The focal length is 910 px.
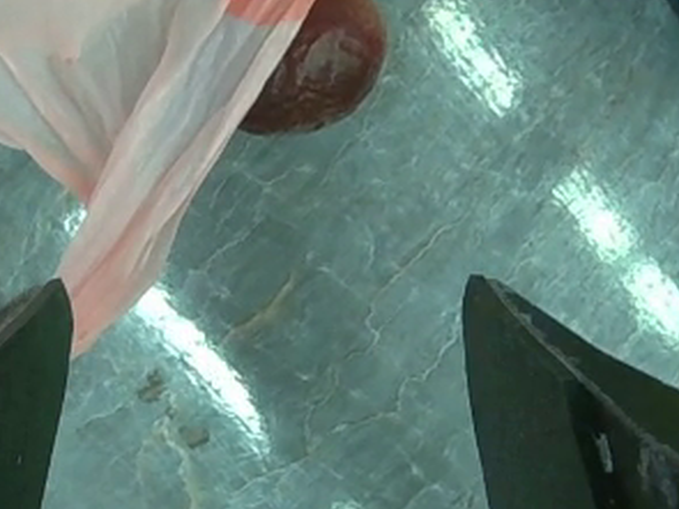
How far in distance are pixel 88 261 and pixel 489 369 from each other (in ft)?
0.332

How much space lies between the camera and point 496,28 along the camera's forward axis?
35.0cm

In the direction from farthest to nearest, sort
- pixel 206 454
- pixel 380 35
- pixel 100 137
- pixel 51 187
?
1. pixel 206 454
2. pixel 51 187
3. pixel 380 35
4. pixel 100 137

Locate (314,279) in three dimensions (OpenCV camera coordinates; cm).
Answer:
(-1.0, 1.0, 35.7)

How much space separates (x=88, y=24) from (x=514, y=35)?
196 millimetres

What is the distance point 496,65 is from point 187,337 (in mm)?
160

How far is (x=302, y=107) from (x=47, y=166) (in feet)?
0.359

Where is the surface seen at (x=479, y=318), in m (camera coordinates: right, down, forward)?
(0.021, 0.010, 0.142)

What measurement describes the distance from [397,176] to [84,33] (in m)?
0.170

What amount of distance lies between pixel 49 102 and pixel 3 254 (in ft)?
0.472

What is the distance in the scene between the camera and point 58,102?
0.211 meters

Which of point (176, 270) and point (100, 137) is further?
point (176, 270)

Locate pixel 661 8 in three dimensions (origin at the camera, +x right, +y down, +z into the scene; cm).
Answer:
(12.7, -9.7, 35.8)

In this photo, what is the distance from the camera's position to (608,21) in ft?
1.167

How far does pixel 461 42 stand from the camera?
34.9cm

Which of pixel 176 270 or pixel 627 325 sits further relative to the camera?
pixel 627 325

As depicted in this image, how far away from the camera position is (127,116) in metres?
0.213

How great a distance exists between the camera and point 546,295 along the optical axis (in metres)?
0.373

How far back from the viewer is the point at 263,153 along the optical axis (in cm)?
34.5

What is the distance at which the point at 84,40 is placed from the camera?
0.208 metres

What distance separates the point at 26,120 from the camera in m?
0.208

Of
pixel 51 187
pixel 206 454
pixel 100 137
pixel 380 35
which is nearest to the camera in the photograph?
pixel 100 137

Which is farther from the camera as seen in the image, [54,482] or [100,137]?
[54,482]
